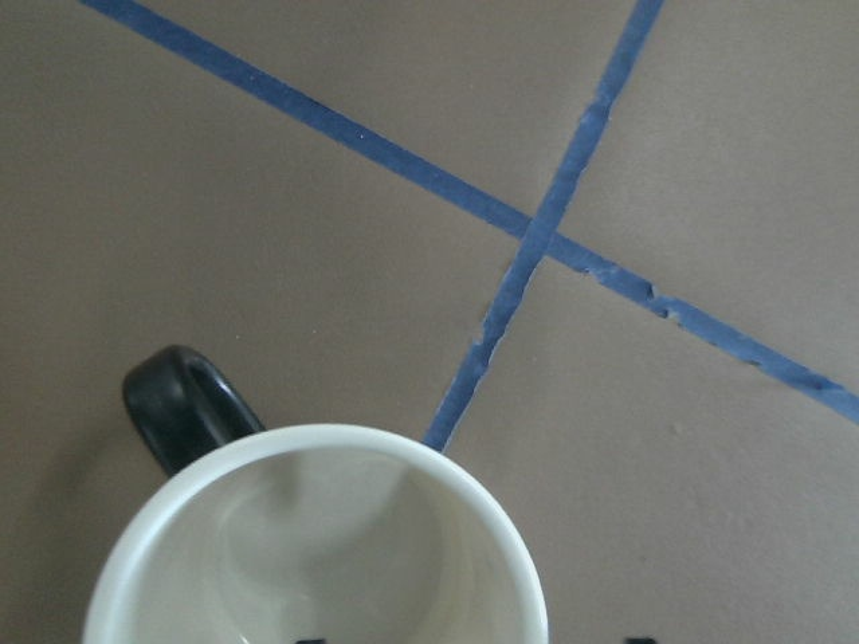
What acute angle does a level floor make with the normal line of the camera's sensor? 81°
